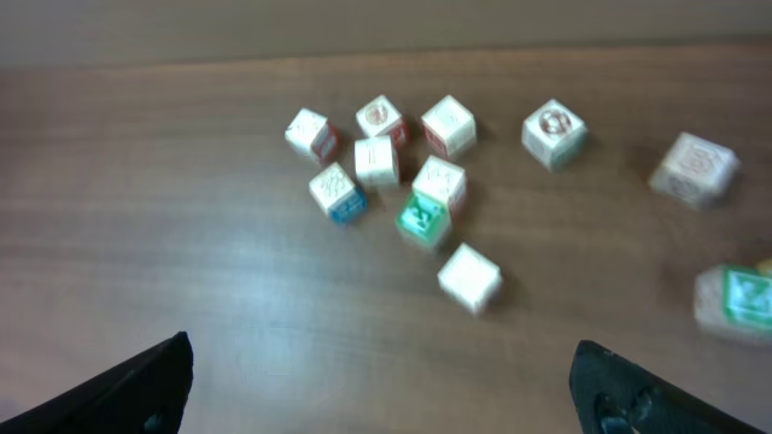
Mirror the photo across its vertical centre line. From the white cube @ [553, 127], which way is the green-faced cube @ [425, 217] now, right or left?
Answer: right
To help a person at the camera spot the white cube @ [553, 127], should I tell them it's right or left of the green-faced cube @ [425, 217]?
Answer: right
